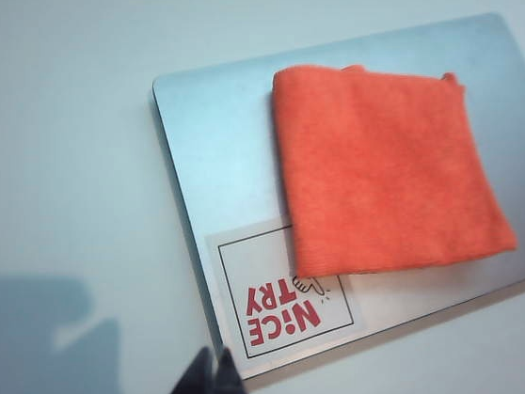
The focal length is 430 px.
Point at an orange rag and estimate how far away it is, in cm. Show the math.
Location: (388, 190)
Edge pixels: (381, 74), (407, 268)
Span in the image = √((407 − 381)² + (268 − 74)²) = 196 px
Actual span ≈ 14.8 cm
Depth = focal length × actual span / span in the image = 430 × 14.8 / 196 = 32.5 cm
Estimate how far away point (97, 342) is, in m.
0.285
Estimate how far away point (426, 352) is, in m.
0.313
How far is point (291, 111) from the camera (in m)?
0.305
